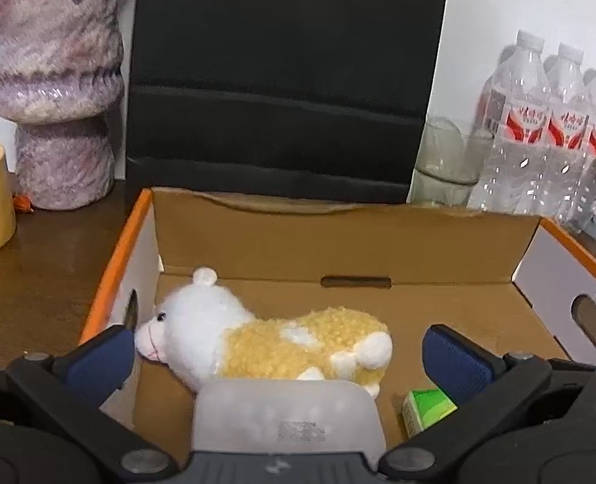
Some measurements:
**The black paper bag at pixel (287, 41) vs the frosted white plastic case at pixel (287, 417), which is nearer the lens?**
The frosted white plastic case.

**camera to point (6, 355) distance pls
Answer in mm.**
242 millimetres.

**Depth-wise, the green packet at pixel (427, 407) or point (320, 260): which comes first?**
The green packet at pixel (427, 407).

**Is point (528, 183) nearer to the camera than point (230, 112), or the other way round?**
Point (230, 112).

